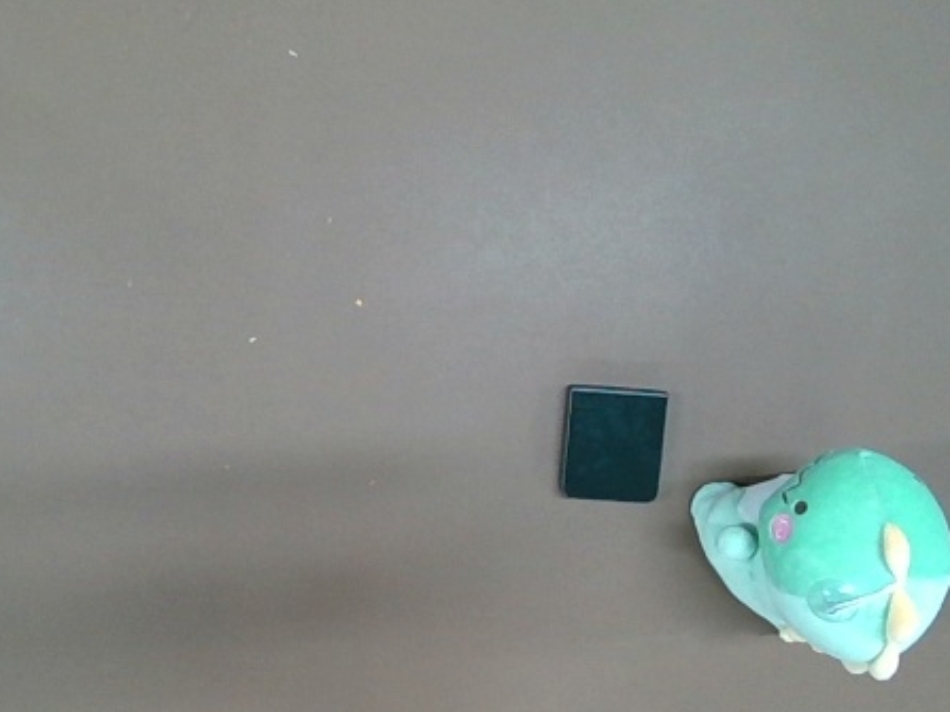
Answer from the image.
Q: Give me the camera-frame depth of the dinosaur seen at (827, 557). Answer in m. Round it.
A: 0.46 metres
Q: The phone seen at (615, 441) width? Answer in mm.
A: 75 millimetres
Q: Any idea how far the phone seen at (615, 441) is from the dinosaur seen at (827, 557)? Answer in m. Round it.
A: 0.19 metres
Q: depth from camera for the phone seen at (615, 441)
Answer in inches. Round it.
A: 24 inches
